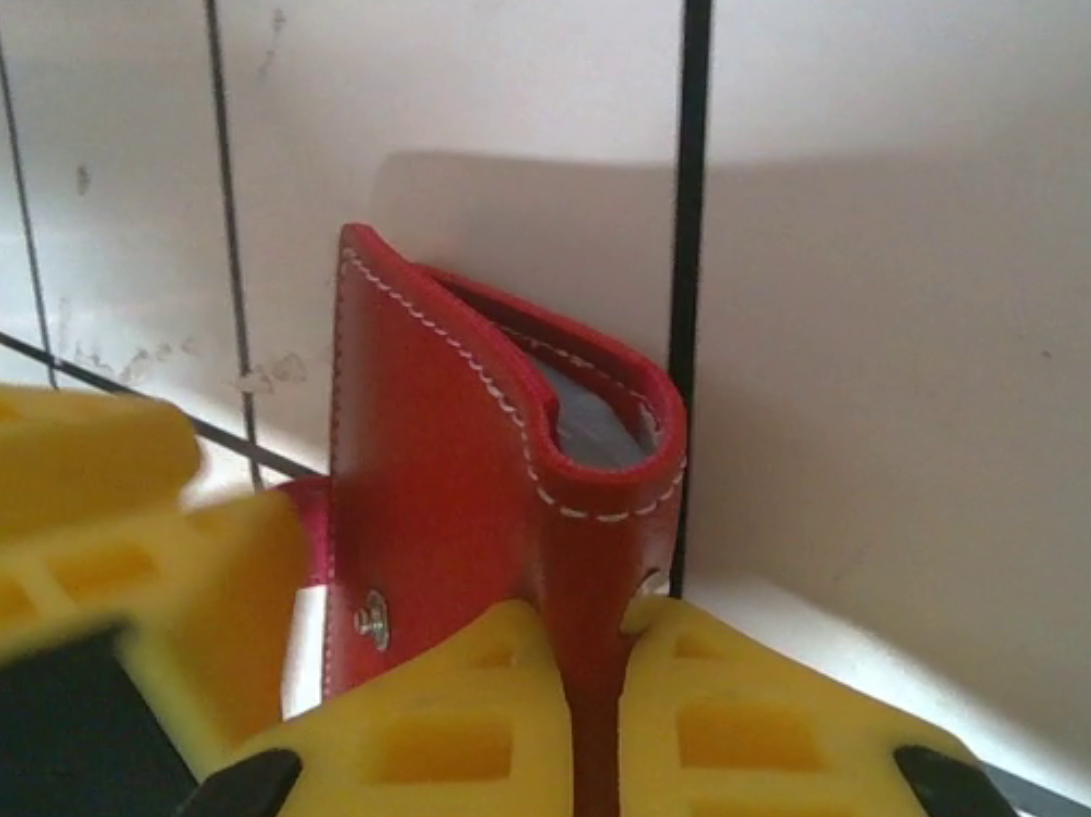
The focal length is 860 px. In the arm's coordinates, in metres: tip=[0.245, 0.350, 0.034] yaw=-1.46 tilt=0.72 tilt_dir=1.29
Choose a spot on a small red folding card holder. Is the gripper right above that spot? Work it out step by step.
Small red folding card holder: pixel (498, 466)
Where the gripper would land: (703, 580)
Offset right in the image ≈ -0.009 m
Offset up in the image ≈ 0.022 m
Image right, in the arm's axes = (cos(yaw), sin(yaw)) = (cos(-1.46), sin(-1.46)) = (0.111, -0.994)
Image up, in the arm's axes = (-sin(yaw), cos(yaw)) = (0.994, 0.111)
Move = offset right × image right + offset up × image up = -0.009 × (0.111, -0.994) + 0.022 × (0.994, 0.111) = (0.021, 0.011) m
Target = tip + move = (0.245, 0.350) + (0.021, 0.011) = (0.266, 0.361) m
Distance to move = √(0.021² + 0.011²) = 0.024 m
Lined up (within 0.02 m)? 0.024 ≥ 0.02, so no
